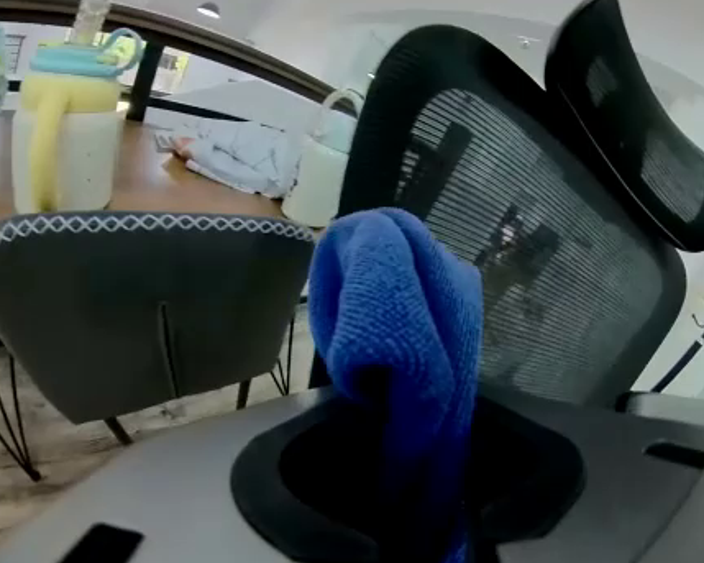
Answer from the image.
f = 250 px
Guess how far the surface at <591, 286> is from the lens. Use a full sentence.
Seen from the camera, the surface at <591, 286> lies at a depth of 184 mm.

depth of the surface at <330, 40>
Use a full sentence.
From the viewpoint of this photo, the surface at <330, 40> is 2434 mm away.

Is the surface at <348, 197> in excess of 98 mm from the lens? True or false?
True

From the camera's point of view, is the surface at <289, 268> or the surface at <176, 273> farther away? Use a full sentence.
Depth comparison of the surface at <176, 273> and the surface at <289, 268>: the farther is the surface at <289, 268>.

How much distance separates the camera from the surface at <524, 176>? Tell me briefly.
The surface at <524, 176> is at a depth of 147 mm.

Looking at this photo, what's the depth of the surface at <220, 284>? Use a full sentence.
The camera is separated from the surface at <220, 284> by 196 mm.

